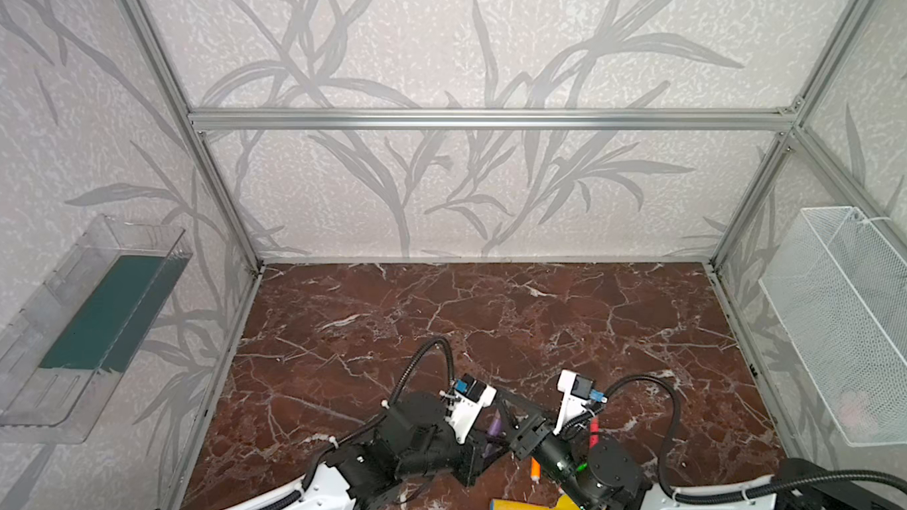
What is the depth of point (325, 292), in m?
1.182
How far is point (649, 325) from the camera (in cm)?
111.1
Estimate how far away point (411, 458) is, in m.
0.644
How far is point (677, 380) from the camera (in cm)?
102.1
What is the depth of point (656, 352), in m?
1.068
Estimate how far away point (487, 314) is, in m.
1.136
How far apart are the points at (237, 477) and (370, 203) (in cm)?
64.0
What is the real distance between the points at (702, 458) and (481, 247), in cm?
68.5
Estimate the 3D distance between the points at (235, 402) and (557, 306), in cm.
72.9
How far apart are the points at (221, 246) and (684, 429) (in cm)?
108.2
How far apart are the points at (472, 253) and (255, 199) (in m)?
0.536
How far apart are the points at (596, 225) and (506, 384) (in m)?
0.473
